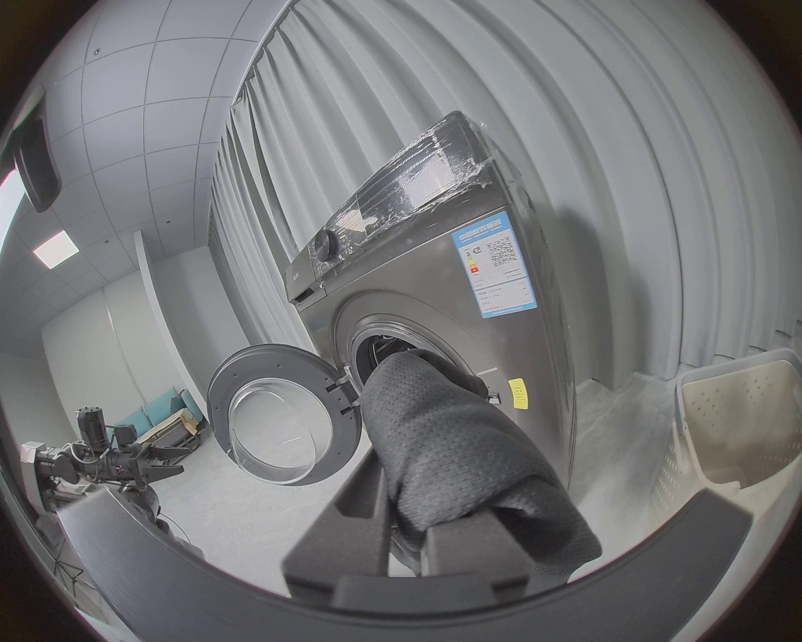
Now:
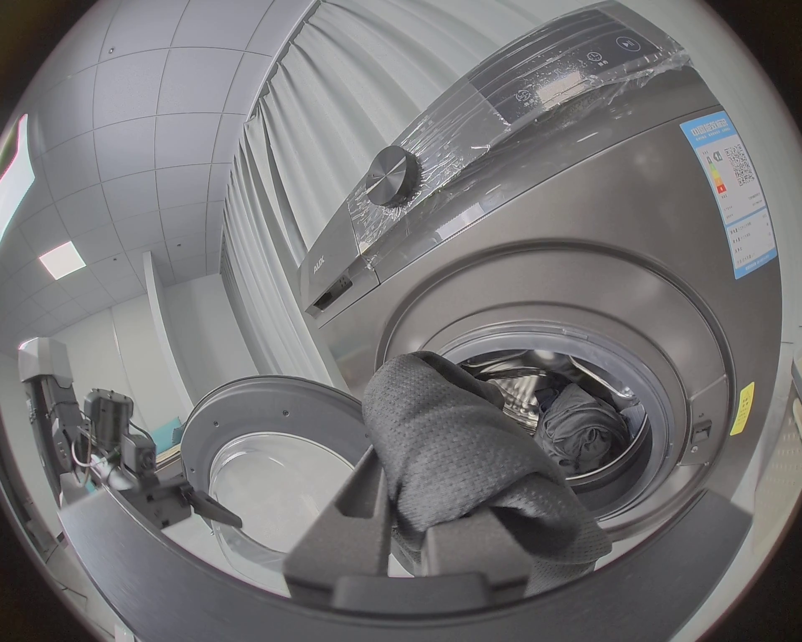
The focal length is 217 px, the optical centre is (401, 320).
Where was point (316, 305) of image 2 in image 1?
[295, 299]
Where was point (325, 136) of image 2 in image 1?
[306, 132]
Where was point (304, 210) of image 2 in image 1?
[289, 198]
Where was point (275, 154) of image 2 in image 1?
[261, 142]
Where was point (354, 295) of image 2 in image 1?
[315, 298]
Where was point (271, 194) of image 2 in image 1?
[258, 180]
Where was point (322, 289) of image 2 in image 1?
[298, 291]
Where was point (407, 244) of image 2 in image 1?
[336, 279]
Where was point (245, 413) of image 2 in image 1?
[254, 367]
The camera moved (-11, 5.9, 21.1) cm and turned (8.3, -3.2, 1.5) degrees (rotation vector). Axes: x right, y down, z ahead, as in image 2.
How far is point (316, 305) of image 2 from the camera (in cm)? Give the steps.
Same point in image 1: (295, 299)
Lens distortion: small
Without the rotation = (295, 299) rotated by (-8.3, 3.2, -1.5) degrees = (310, 333)
Shift in y = 333 - 305 = 28 px
Pixels from centre = 333 - 320 = 13 px
Depth = (focal length * move down - pixels from centre * move ahead) / shift = (217 * 5.9 - 13 * 21.1) / 28 = (1280.3 - 274.3) / 28 = 1006 / 28 = 35.9 cm
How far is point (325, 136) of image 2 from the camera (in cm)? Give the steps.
Same point in image 1: (306, 132)
Lens distortion: too large to triangulate
Depth by eye ~ 88.9 cm
